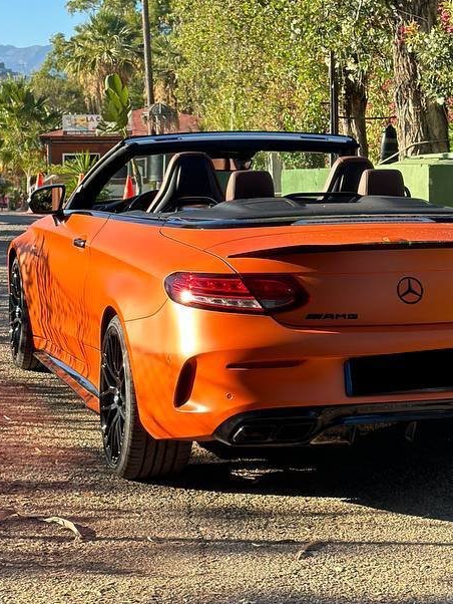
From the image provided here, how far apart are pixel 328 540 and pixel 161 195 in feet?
7.13

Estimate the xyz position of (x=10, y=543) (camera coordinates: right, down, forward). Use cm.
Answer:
(-79, 89, 476)

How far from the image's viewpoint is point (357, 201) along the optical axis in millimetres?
6169

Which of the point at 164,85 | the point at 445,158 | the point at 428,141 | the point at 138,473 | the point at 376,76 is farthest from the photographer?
the point at 164,85

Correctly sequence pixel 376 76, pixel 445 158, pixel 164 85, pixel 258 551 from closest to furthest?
pixel 258 551 → pixel 445 158 → pixel 376 76 → pixel 164 85

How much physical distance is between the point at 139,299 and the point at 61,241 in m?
1.80

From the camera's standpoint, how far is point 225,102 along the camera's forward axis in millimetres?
42007

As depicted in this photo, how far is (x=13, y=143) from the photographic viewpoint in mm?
71622

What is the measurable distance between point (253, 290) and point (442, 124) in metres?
20.3

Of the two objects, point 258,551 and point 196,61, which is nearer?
point 258,551

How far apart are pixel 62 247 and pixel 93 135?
5106 centimetres

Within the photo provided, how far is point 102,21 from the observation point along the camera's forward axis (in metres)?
75.7

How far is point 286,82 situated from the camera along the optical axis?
37137 millimetres

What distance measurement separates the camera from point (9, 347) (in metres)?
9.52

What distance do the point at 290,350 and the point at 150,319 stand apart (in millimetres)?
681

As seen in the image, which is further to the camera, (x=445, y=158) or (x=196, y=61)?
(x=196, y=61)

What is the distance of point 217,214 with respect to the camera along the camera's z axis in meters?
5.51

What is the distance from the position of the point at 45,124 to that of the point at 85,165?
105ft

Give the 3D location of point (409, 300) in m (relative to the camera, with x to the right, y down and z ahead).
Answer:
(0.72, -0.01, 4.89)

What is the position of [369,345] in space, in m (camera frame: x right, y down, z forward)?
(0.55, 0.17, 4.80)

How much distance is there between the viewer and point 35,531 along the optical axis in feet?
16.1

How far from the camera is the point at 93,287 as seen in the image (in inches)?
238

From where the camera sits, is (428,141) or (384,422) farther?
(428,141)
